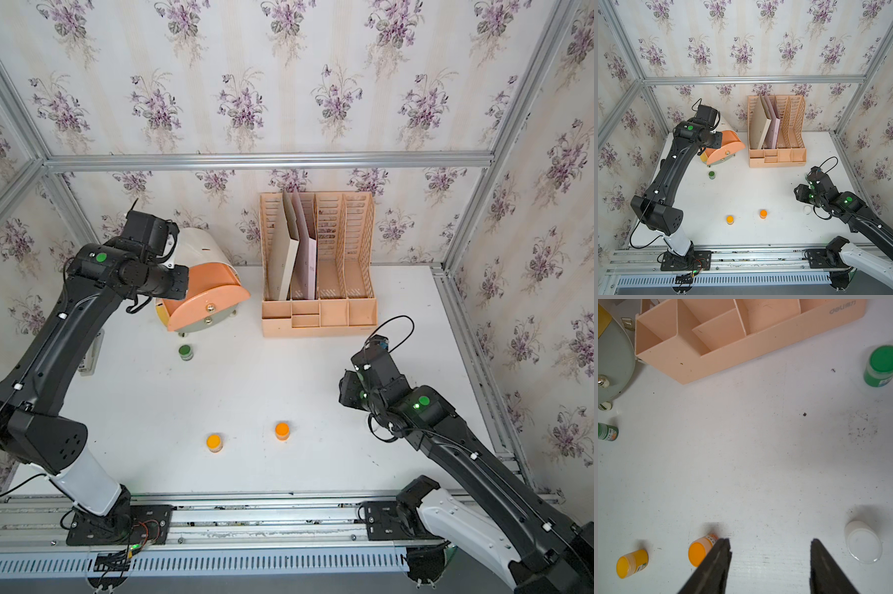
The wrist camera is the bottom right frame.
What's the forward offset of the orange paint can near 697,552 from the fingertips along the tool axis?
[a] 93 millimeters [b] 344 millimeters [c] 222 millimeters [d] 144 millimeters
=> [a]
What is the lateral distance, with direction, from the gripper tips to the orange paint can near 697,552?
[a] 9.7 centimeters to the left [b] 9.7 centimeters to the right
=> [a]
